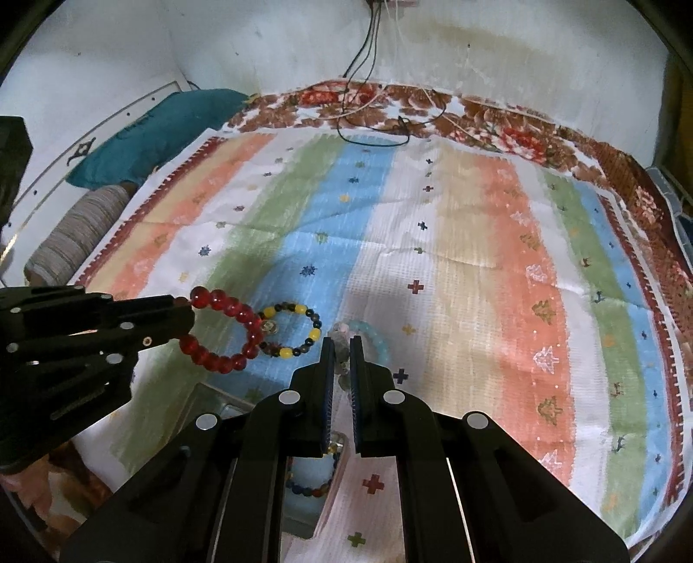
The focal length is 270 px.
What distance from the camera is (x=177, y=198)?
0.508 meters

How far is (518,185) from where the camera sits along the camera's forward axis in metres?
0.469

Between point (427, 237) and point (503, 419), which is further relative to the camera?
point (427, 237)

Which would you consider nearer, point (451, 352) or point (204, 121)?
point (451, 352)

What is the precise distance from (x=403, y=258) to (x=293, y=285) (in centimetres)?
14.9

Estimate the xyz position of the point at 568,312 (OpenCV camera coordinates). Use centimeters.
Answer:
(32.0, 4.3, 28.2)

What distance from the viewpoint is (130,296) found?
0.337 metres

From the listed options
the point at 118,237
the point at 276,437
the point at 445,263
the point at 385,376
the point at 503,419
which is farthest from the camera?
the point at 118,237

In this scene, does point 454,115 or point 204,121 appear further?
point 204,121

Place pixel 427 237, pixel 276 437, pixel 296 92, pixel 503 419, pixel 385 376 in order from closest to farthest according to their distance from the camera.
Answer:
pixel 276 437
pixel 385 376
pixel 503 419
pixel 427 237
pixel 296 92

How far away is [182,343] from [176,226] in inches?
16.42

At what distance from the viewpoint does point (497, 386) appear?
0.239 m

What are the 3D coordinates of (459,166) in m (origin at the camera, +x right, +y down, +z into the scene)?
(0.248, -0.252, 0.504)

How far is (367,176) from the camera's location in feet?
1.599

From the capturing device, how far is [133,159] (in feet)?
1.717

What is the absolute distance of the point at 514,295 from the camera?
0.306m

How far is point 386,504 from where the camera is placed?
173mm

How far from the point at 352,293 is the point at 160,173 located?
2.223 feet

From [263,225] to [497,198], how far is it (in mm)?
435

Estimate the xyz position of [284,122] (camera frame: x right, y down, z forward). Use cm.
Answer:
(-18.8, -49.4, 70.1)

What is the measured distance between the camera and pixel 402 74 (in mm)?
688

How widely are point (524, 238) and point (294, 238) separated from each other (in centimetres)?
37.8

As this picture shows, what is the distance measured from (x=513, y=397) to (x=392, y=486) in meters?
0.159
